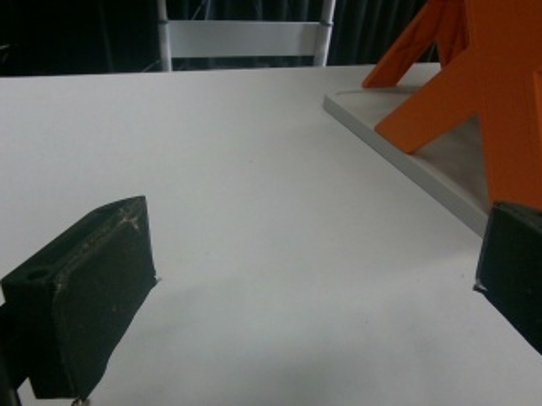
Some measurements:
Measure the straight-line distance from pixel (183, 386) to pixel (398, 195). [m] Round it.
0.16 m
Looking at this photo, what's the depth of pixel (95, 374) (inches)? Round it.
3 in
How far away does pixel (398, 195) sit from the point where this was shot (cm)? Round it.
22 cm
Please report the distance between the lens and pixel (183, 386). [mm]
125 mm
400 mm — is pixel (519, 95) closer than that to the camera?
yes
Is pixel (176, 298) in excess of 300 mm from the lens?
no
